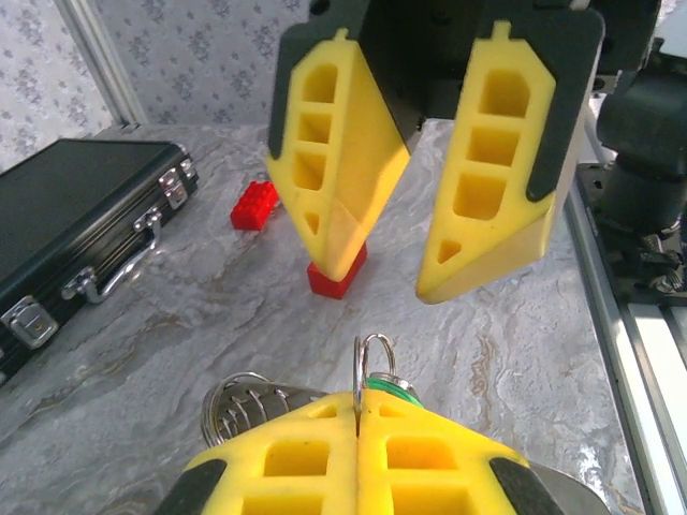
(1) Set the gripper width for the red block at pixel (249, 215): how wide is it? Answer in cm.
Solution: Around 4 cm
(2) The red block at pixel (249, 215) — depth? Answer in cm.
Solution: Around 45 cm
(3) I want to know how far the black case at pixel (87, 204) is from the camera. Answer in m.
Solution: Around 0.40 m
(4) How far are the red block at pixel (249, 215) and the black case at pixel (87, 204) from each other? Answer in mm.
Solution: Around 153 mm
